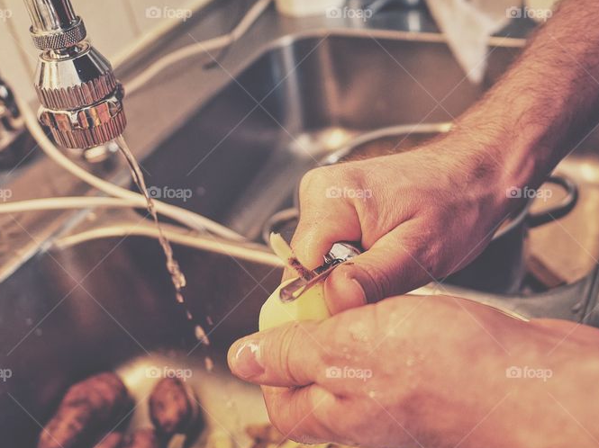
In this image, the depth of the vegetable peeler is roughly 622 mm.
The z-distance from the camera to the red potato at column 82, row 418 is 810 mm.
The range from the camera to the stainless steel sink at column 352, row 104 is 1139 mm.
Of the pair the surface at column 119, row 1 and the surface at column 91, row 271, the one farther out is the surface at column 119, row 1.
The surface at column 268, row 124 lies at roughly 1094 mm from the camera.
The range from the camera to the surface at column 587, row 359 is 520 mm.
